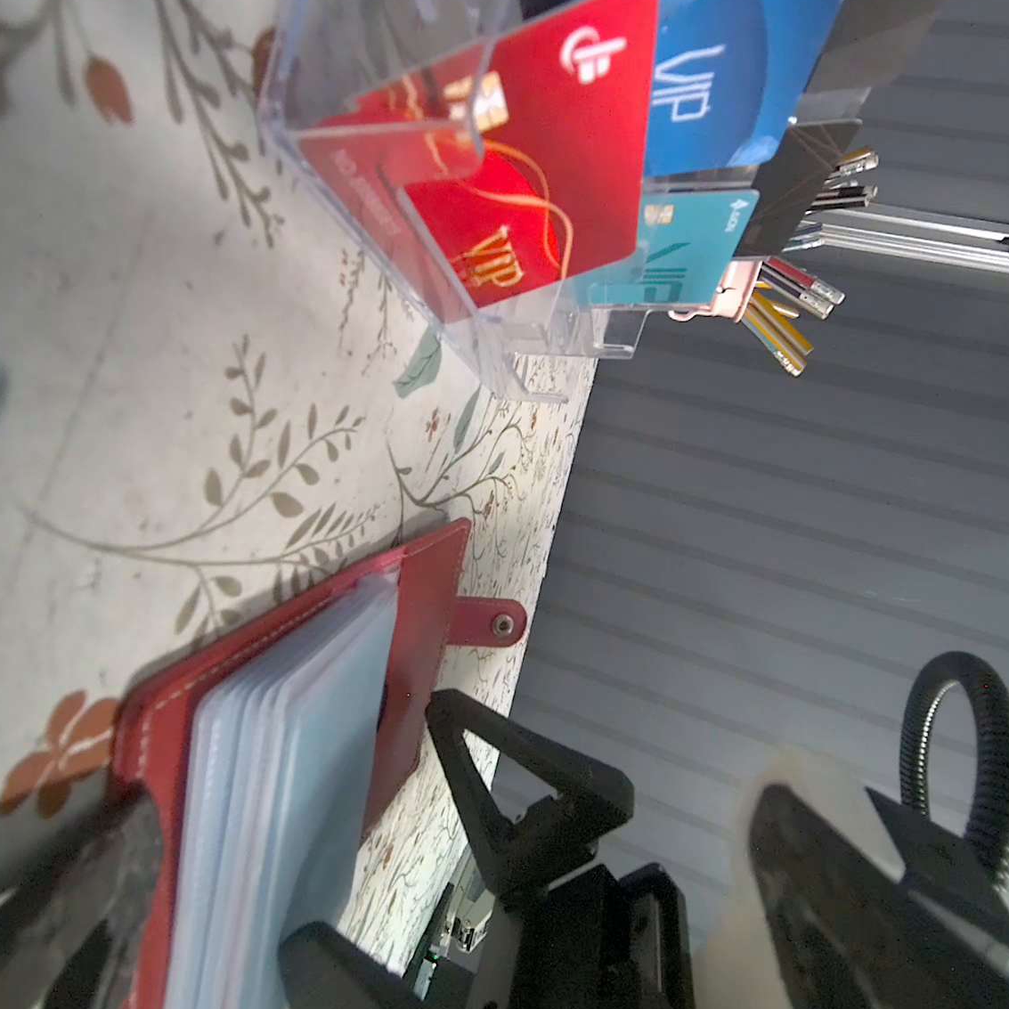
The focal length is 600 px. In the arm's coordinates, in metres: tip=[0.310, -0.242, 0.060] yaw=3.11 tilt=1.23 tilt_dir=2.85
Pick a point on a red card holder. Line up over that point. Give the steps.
Red card holder: pixel (162, 736)
Spot straight below the gripper: (265, 752)
Offset right in the picture ≈ -0.007 m
Offset up in the picture ≈ 0.012 m
Picture right, in the arm's axes = (cos(yaw), sin(yaw)) = (cos(3.11), sin(3.11)) = (-1.000, 0.032)
Picture up, in the arm's axes = (-sin(yaw), cos(yaw)) = (-0.032, -1.000)
Move = offset right * picture right + offset up * picture up = -0.007 * (-1.000, 0.032) + 0.012 * (-0.032, -1.000) = (0.007, -0.012) m
Goal = tip + move = (0.310, -0.242) + (0.007, -0.012) = (0.317, -0.254) m
Distance to move = sqrt(0.007^2 + (-0.012)^2) = 0.014 m
Lined up before the move (within 0.02 m)? 0.014 < 0.02, so yes
